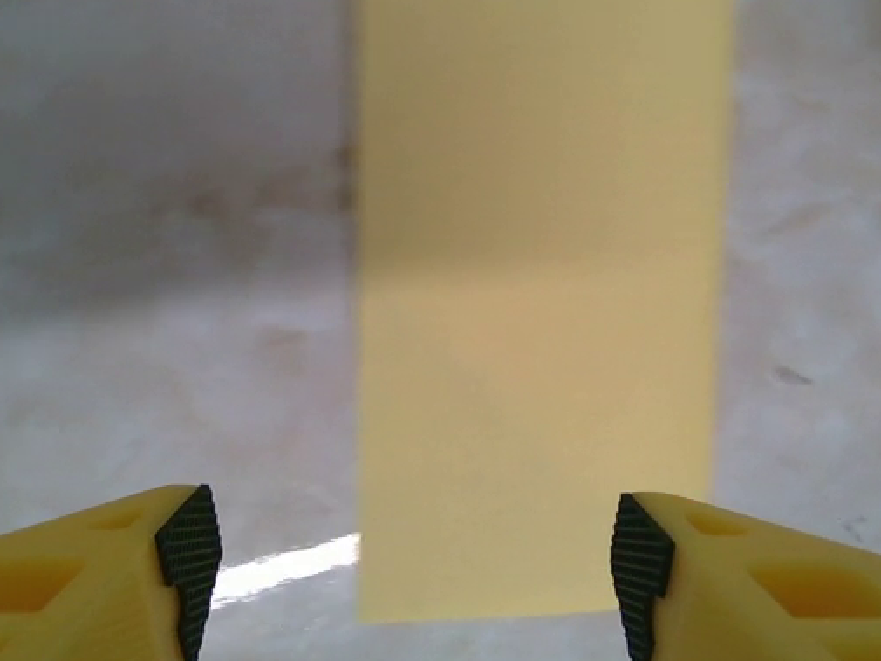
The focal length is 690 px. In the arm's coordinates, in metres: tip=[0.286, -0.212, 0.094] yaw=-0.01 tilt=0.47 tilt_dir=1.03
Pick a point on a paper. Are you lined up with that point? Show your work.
Paper: pixel (545, 232)
Spot straight below the gripper: (334, 394)
Offset right in the image ≈ 0.056 m
Offset up in the image ≈ 0.041 m
Image right, in the arm's axes = (cos(yaw), sin(yaw)) = (cos(-0.01), sin(-0.01)) = (1.000, -0.010)
Image up, in the arm's axes = (-sin(yaw), cos(yaw)) = (0.010, 1.000)
Move = offset right × image right + offset up × image up = 0.056 × (1.000, -0.010) + 0.041 × (0.010, 1.000) = (0.056, 0.040) m
Target = tip + move = (0.286, -0.212) + (0.056, 0.040) = (0.342, -0.172) m
Distance to move = √(0.056² + 0.040²) = 0.069 m
Lined up (within 0.02 m)? 0.069 ≥ 0.02, so no
